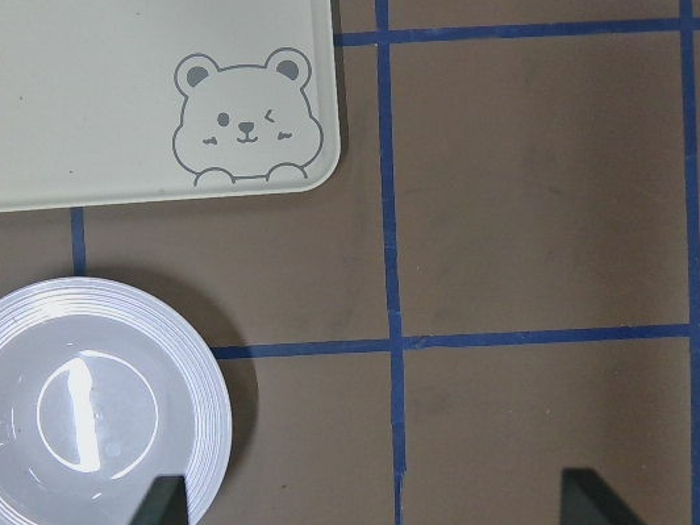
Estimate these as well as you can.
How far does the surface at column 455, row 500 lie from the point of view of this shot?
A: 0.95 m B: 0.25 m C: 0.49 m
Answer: C
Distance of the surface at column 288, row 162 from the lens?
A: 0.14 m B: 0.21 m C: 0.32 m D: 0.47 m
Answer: D
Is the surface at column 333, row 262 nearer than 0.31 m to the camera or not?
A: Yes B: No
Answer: B
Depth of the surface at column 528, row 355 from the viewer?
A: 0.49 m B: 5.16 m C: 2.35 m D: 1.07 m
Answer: A
